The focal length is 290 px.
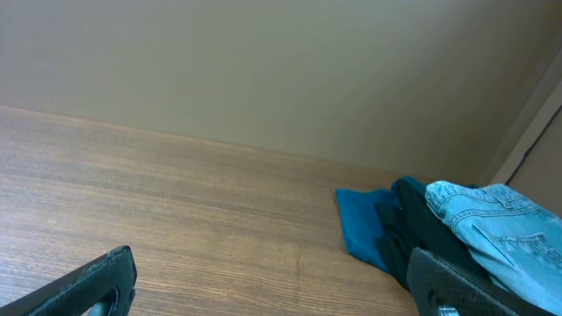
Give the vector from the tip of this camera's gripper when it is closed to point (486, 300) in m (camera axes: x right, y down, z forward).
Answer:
(0.046, -0.003, -0.032)

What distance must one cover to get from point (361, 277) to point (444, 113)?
1.396ft

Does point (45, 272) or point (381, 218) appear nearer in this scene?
point (45, 272)

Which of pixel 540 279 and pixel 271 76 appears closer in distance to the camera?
pixel 540 279

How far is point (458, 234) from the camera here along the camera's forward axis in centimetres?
37.7

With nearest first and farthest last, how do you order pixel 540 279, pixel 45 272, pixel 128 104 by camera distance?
pixel 45 272, pixel 540 279, pixel 128 104

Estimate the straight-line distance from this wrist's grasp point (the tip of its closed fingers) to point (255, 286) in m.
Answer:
0.240

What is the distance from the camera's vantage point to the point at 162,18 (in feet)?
1.666

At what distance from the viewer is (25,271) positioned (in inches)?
10.79

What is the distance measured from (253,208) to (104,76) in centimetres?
40.5

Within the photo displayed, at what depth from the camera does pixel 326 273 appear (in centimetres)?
34.5

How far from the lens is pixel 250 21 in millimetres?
510

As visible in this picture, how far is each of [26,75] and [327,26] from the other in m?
0.590

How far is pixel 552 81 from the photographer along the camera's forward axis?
55.3cm

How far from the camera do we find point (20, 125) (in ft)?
1.732

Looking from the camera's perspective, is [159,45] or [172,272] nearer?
[172,272]

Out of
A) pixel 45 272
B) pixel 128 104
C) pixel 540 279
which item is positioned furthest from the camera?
pixel 128 104

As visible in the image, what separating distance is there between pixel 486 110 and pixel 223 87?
0.550m

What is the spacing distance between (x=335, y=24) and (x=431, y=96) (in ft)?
0.821

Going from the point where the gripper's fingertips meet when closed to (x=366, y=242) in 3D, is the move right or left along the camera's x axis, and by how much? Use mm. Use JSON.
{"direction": "right", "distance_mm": 123}

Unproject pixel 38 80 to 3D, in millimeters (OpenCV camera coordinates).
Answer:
(-477, -153, 560)

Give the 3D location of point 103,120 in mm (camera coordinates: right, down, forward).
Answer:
(-373, -77, 602)

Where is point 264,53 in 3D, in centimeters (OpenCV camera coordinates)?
(-2.5, -19.6, 53.6)

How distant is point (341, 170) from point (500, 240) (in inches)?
11.86

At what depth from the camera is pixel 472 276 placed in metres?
0.071

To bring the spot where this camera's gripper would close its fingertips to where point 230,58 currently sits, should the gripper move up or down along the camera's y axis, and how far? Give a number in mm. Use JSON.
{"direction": "up", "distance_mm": 222}

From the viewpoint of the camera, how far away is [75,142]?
1.673 ft
